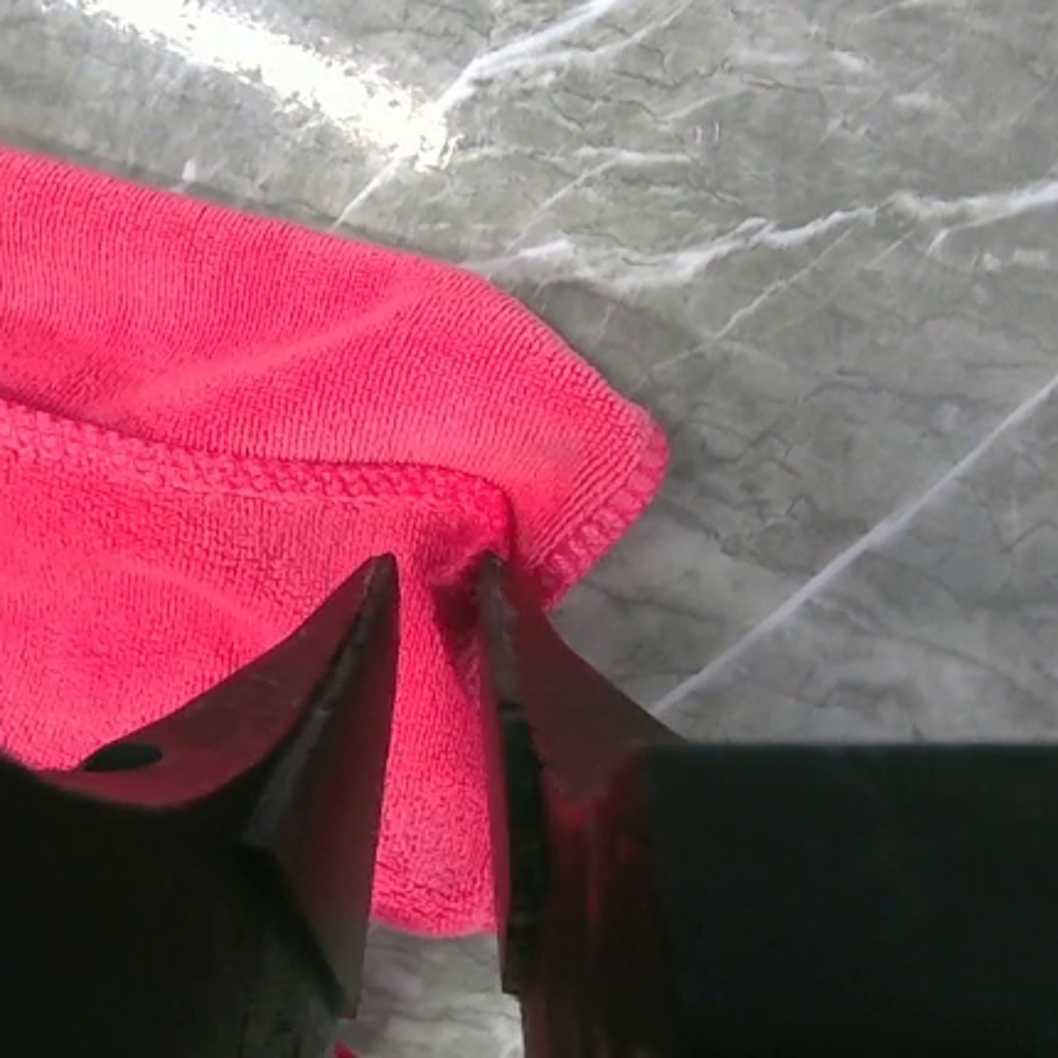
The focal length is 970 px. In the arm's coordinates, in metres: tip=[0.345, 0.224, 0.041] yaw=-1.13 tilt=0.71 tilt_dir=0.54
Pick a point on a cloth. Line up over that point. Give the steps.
Cloth: at (33, 436)
Spot straight below the gripper: (444, 564)
Offset right in the picture ≈ -0.066 m
Offset up in the picture ≈ 0.021 m
Picture right, in the arm's axes = (cos(yaw), sin(yaw)) = (cos(-1.13), sin(-1.13)) = (0.427, -0.904)
Picture up, in the arm's axes = (-sin(yaw), cos(yaw)) = (0.904, 0.427)
Move = offset right · picture right + offset up · picture up = -0.066 · (0.427, -0.904) + 0.021 · (0.904, 0.427) = (-0.009, 0.069) m
Target = tip + move = (0.345, 0.224) + (-0.009, 0.069) = (0.336, 0.293) m
Distance to move = √((-0.009)² + 0.069²) = 0.070 m
Lined up before moving (within 0.02 m)? 0.070 ≥ 0.02, so no
